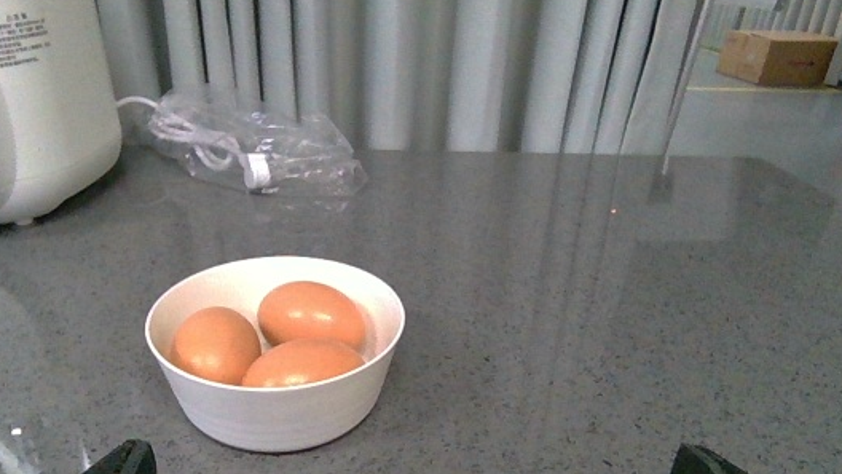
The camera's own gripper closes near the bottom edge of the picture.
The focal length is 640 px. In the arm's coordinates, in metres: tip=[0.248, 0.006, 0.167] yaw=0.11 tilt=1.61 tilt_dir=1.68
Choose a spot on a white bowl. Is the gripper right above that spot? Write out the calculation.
White bowl: at (291, 418)
Going straight down, the gripper lands: below the picture
Gap right in the picture ≈ -0.034 m
Gap up in the picture ≈ 0.135 m
Picture right, in the arm's axes = (cos(yaw), sin(yaw)) = (cos(0.11), sin(0.11)) = (0.994, 0.110)
Picture up, in the arm's axes = (-sin(yaw), cos(yaw)) = (-0.110, 0.994)
Move = gap right · picture right + gap up · picture up = -0.034 · (0.994, 0.110) + 0.135 · (-0.110, 0.994) = (-0.049, 0.130) m
Target = tip + move = (0.248, 0.006) + (-0.049, 0.130) = (0.199, 0.136) m
Length of the move = √((-0.049)² + 0.130²) = 0.139 m
Lined up (within 0.02 m)? 0.139 ≥ 0.02, so no
